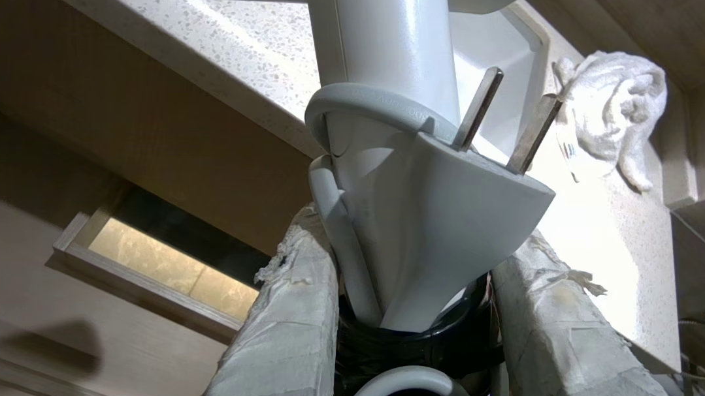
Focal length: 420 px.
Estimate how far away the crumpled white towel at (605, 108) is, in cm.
57.4
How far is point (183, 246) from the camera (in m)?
0.80
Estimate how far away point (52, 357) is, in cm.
64.7
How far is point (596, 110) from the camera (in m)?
0.56
